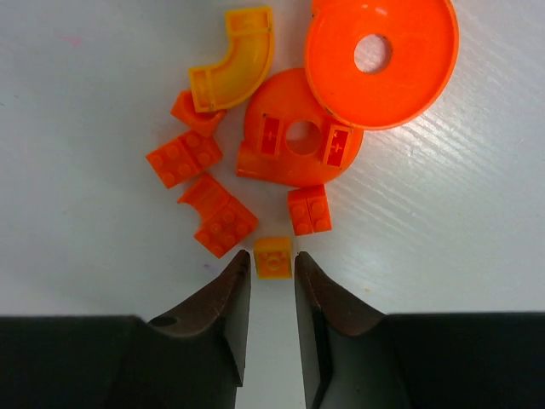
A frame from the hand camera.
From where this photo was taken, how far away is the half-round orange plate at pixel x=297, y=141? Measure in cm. 13.2 centimetres
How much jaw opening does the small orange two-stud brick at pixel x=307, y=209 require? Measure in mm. 15 millimetres
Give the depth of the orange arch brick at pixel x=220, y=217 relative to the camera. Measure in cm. 14.5 centimetres
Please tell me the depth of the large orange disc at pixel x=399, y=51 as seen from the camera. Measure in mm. 111 millimetres
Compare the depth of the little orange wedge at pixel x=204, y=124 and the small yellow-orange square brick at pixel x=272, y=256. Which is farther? the small yellow-orange square brick
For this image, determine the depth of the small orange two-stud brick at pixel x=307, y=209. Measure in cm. 13.6 centimetres
